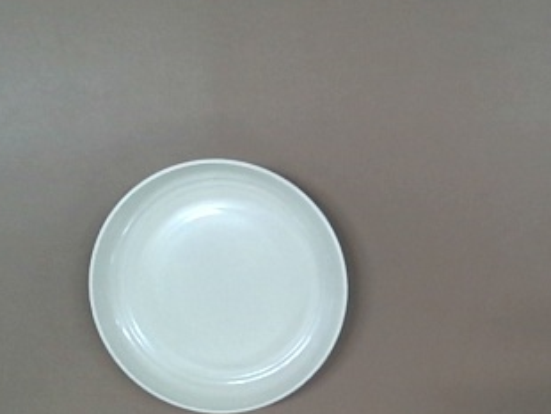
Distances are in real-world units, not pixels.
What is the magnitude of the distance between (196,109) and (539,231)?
0.941 ft

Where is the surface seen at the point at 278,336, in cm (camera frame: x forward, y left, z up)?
(54.9, -0.3, -10.5)

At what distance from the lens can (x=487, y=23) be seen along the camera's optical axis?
1.727 feet

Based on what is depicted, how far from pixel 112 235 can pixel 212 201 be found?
80 millimetres

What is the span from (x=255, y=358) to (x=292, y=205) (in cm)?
12.8

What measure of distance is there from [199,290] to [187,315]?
0.075ft

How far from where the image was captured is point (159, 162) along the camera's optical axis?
1.830ft

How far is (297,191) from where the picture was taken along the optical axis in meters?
0.518

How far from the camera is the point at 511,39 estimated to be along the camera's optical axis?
0.525 meters

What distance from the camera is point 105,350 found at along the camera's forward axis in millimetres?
571

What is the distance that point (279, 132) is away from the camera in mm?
547

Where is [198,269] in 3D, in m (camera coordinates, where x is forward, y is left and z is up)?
(0.553, 0.060, -0.050)

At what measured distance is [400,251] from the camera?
541 millimetres

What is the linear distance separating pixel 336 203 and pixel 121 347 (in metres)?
0.204

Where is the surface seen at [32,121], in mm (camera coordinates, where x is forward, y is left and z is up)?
(566, 188, 65)

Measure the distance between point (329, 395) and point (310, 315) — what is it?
0.071 meters

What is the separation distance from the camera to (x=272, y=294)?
0.548 metres

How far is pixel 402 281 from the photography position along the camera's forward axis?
542 mm
